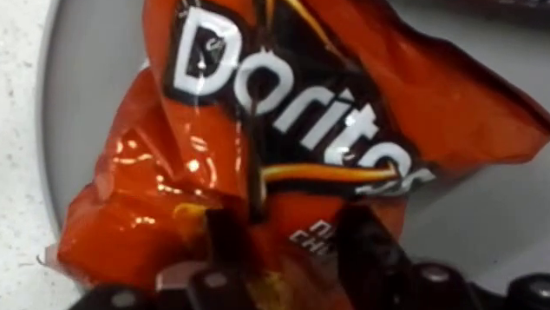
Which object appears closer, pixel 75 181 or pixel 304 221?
pixel 304 221

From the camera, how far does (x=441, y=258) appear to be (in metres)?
0.24

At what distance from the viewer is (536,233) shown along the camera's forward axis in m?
0.23

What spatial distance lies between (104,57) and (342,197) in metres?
0.09

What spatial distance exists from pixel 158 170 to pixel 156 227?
14mm

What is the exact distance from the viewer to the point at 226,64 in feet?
0.50

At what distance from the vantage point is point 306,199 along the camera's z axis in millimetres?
162

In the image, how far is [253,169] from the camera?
6.17 inches

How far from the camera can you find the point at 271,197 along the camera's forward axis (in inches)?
6.28

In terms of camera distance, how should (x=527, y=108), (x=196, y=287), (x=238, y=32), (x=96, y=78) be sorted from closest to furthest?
(x=196, y=287) → (x=238, y=32) → (x=527, y=108) → (x=96, y=78)

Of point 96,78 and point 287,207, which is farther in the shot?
point 96,78

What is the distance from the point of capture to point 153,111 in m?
0.16

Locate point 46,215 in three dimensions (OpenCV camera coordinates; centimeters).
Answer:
(-8.6, 2.3, 22.8)

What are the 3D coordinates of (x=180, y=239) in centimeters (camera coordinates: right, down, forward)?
(-2.4, 2.2, 16.0)

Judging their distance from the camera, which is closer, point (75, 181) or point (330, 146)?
point (330, 146)

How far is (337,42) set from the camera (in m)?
0.16

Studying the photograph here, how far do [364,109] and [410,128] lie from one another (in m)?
0.01

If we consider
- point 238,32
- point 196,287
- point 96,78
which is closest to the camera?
point 196,287

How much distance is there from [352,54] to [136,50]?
0.08m

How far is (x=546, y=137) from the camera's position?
17.4cm

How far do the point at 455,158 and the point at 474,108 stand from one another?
1.3 cm

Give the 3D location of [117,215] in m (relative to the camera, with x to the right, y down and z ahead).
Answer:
(-0.040, 0.016, 0.158)
